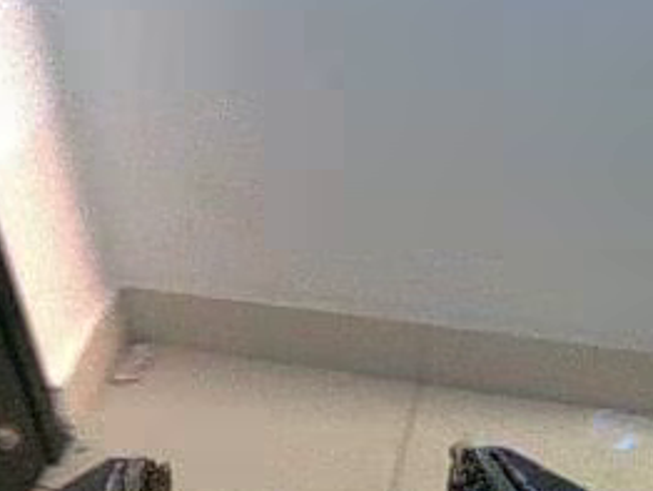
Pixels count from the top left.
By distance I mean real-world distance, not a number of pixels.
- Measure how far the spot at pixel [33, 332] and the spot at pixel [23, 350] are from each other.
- 3 centimeters or so.
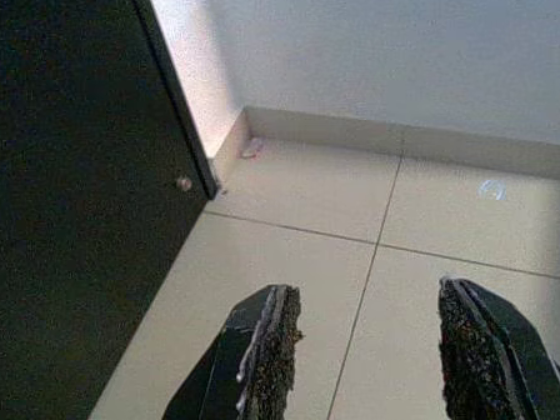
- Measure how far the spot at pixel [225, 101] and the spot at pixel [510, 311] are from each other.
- 105 centimeters or so.
